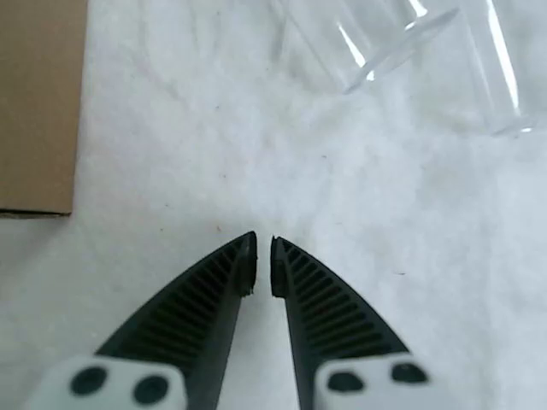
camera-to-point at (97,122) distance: 17.6 cm
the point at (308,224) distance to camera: 17.7 cm
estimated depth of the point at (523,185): 18.7 cm
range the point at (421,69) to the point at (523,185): 7.5 cm
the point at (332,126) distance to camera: 18.5 cm
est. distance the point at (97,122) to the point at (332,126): 10.8 cm
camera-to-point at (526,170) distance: 18.8 cm
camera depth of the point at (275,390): 17.2 cm
